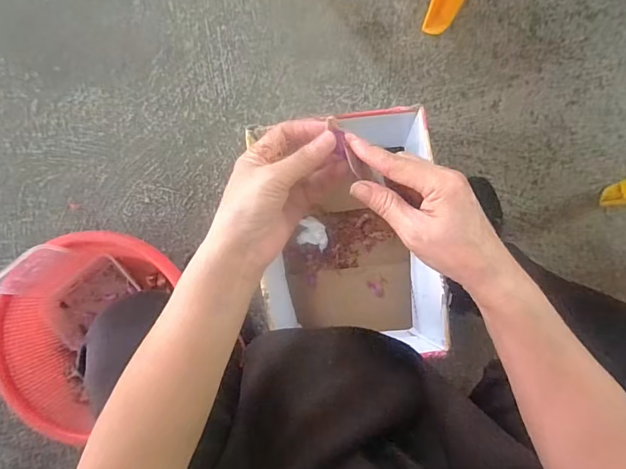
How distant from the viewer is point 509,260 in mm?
308

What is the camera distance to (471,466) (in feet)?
1.33

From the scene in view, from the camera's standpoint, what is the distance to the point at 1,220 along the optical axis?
0.82m

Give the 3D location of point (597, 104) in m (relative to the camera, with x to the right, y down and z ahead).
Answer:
(0.544, -0.248, 0.810)

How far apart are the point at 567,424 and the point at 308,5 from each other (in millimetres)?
799

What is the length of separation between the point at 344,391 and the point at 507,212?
0.54 m

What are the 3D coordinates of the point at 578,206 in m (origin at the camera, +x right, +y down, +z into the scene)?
(0.502, -0.053, 0.803)

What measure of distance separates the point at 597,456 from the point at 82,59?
960mm

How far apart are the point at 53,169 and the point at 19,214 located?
108 millimetres

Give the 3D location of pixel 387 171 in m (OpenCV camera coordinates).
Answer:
(0.056, -0.047, 0.319)

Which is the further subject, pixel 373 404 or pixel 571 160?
pixel 571 160

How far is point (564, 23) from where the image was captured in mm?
810

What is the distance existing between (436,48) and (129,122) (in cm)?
61.0

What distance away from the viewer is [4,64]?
82.0 centimetres

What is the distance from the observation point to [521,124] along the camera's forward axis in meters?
0.81

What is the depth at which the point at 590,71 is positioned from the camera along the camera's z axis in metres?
0.81

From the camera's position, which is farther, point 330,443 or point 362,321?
point 362,321

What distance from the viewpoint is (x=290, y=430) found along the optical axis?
444 millimetres

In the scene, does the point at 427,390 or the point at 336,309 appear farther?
the point at 336,309

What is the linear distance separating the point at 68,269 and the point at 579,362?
75.0 centimetres

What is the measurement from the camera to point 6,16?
823 millimetres
